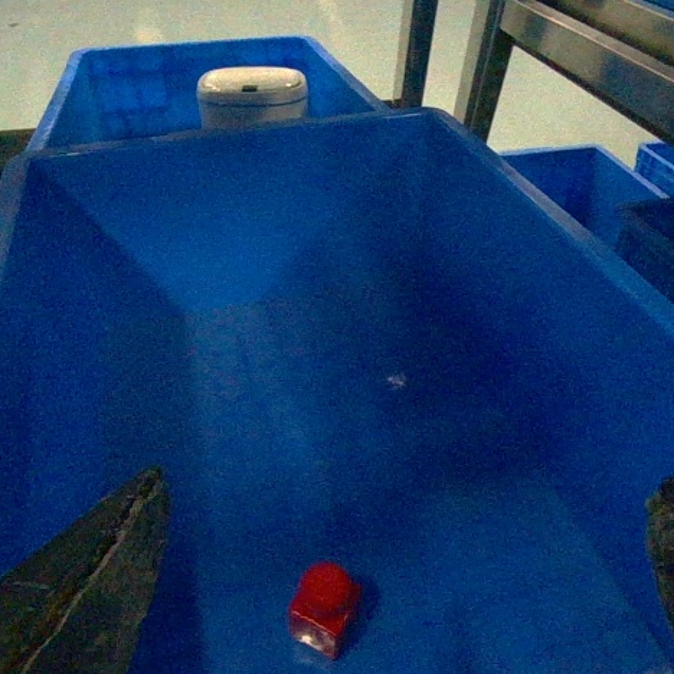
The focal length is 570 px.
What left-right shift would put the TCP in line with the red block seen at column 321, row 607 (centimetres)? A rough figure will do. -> left by 3 centimetres
